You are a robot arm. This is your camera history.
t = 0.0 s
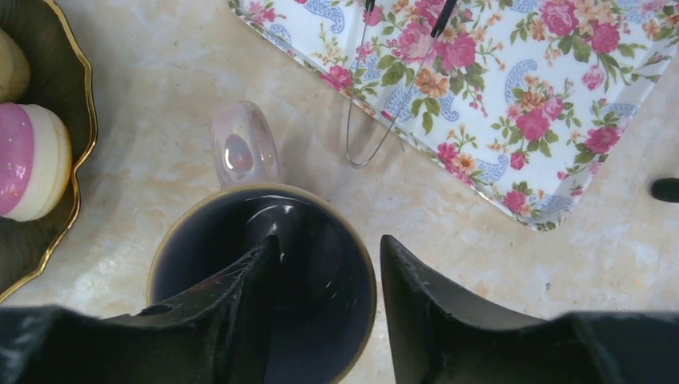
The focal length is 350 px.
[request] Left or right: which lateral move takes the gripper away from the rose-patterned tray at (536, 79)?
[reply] left
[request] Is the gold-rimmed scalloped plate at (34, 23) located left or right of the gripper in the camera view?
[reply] left
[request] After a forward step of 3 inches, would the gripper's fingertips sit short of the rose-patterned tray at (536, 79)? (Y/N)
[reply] Y
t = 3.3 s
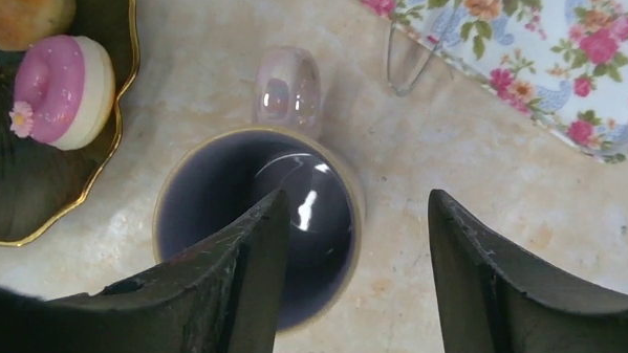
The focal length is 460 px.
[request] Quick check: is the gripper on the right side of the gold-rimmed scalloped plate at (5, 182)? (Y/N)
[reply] Y
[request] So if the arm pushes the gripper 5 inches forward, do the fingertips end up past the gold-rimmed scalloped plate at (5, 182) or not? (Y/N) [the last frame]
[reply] Y
